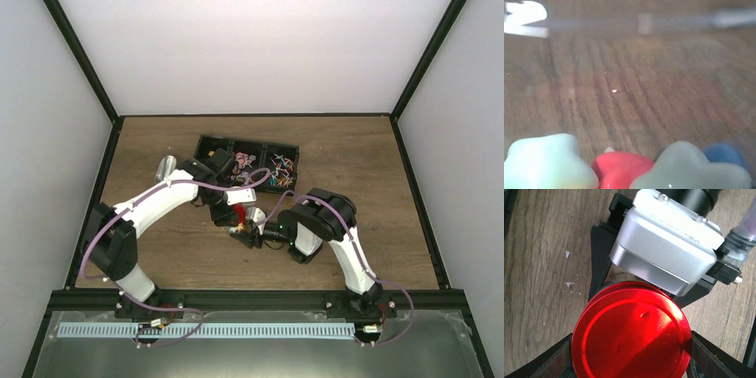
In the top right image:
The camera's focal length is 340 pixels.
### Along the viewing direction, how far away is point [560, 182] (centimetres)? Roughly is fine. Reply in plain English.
Around 7 cm.

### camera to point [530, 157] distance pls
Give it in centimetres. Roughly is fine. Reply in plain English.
Its depth is about 7 cm.

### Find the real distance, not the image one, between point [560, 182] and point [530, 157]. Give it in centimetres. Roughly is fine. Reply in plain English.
Estimated: 1 cm.

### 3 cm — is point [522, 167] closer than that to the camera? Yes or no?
No.

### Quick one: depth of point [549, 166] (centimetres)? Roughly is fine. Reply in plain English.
Its depth is about 7 cm.

